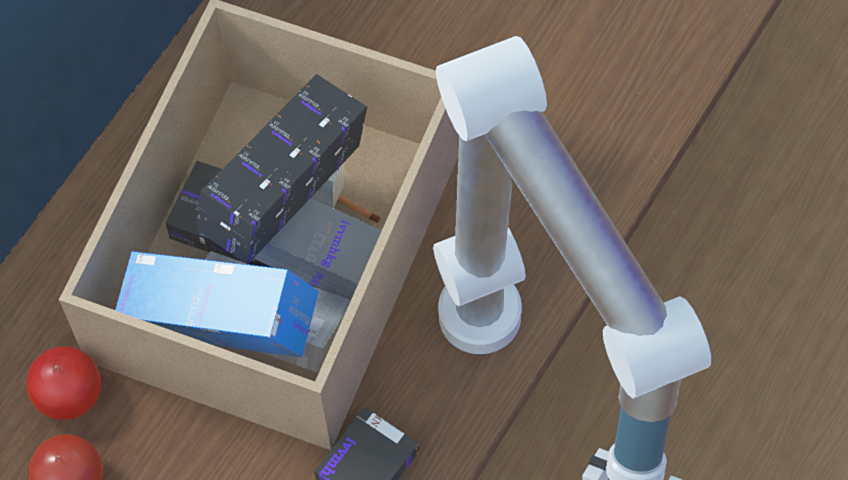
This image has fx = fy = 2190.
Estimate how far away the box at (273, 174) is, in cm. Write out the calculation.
Real size: about 22.1 cm
Edges: (212, 240), (348, 95)
Apparent size = sqrt((348 - 212)^2 + (240 - 95)^2) = 199 px
Distance = focal length * real size / apparent size = 2190 * 22.1 / 199 = 243.2 cm
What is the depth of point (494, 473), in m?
3.046
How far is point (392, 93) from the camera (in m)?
2.489
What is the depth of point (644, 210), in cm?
254.0
